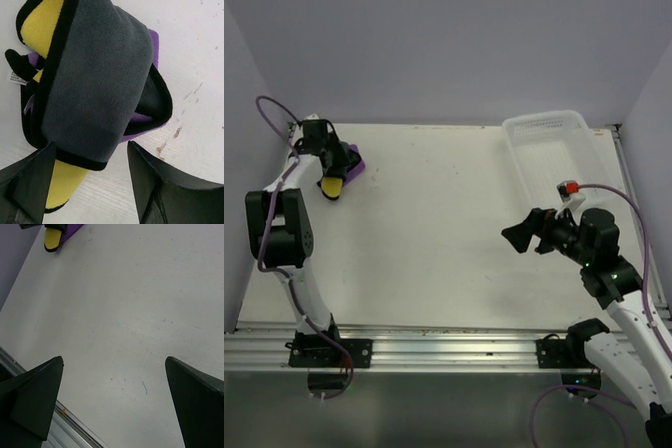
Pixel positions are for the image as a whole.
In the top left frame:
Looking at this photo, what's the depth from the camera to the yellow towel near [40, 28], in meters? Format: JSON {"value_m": 0.168}
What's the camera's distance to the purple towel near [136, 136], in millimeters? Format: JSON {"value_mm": 201}
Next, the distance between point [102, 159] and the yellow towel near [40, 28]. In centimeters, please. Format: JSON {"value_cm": 13.7}
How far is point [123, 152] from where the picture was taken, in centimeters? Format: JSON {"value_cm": 23.0}
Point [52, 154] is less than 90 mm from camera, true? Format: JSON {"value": false}
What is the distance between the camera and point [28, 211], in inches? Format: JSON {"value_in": 3.4}
